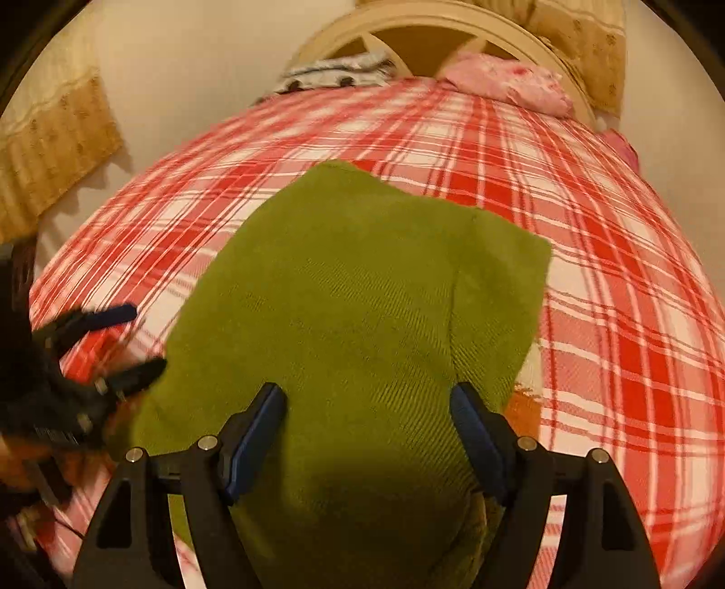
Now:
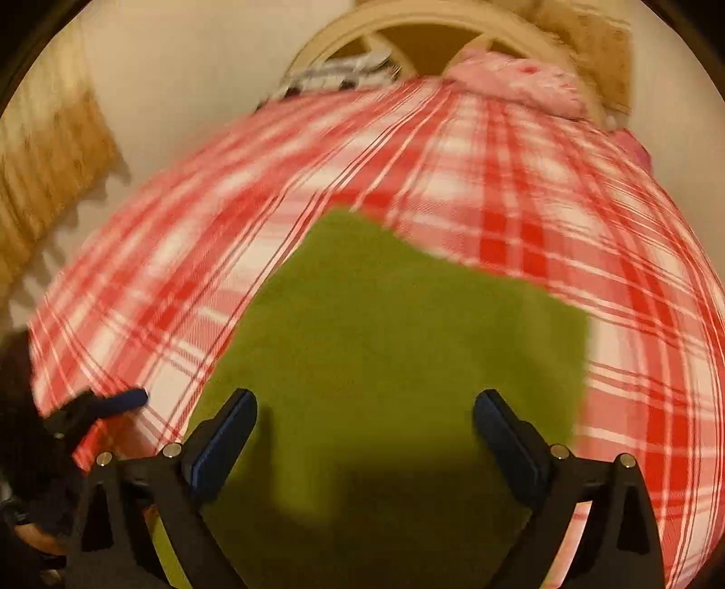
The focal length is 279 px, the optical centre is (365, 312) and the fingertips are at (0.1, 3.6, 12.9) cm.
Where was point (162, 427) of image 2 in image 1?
[153, 342]
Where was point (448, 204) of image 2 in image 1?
[425, 170]
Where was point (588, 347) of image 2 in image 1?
[547, 274]
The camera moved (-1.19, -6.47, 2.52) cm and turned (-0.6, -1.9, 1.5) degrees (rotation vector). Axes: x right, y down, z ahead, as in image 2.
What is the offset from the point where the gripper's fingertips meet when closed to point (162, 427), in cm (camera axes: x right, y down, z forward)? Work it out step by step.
Match in image 1: (153, 342)
Lens distortion: too large to triangulate
Estimated depth ≈ 17.1 cm
Right of the camera ≈ -16.8 cm
Down from the camera ≈ 9.5 cm
Offset = (right, down, depth) − fingertips = (-16.8, 9.5, 17.1) − (0.1, 3.6, 12.9) = (-16.9, 5.9, 4.2) cm
Between the fingers? no
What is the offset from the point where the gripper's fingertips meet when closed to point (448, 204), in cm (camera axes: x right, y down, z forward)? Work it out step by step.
Match in image 1: (425, 170)
Lens distortion: too large to triangulate
Estimated depth ≈ 28.0 cm
Right of the camera ≈ 9.1 cm
Down from the camera ≈ -11.9 cm
Offset = (right, down, depth) − fingertips = (9.1, -11.9, 28.0) − (0.1, 3.6, 12.9) = (9.0, -15.5, 15.1) cm
Between the fingers? no
